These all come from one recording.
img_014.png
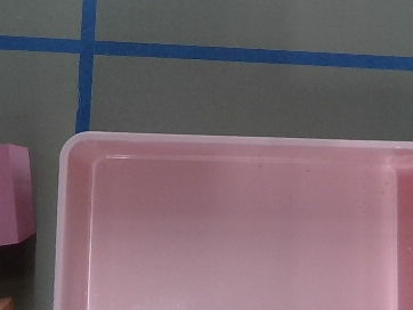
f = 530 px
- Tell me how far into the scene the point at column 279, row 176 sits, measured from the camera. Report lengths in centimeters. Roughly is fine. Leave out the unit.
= 39
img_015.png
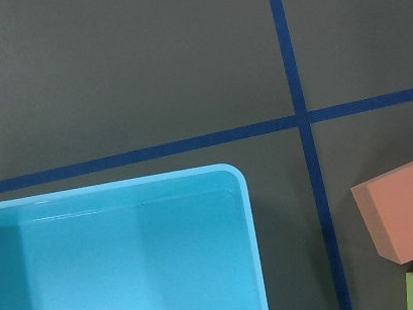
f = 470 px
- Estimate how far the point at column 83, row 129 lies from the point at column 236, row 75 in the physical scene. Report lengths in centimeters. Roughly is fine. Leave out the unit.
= 14
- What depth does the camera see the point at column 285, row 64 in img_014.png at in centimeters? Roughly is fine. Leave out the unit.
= 39
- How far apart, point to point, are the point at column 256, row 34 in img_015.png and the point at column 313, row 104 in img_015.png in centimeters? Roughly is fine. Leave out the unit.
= 8
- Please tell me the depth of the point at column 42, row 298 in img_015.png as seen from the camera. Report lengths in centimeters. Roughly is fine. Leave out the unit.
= 39
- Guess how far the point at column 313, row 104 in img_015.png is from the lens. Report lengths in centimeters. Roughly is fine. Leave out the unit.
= 39
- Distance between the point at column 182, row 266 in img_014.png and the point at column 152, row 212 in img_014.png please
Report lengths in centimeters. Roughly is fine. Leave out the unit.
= 4
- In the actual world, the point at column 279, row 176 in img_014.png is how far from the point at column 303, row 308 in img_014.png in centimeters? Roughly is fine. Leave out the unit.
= 9
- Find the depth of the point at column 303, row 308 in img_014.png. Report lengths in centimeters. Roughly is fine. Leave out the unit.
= 39
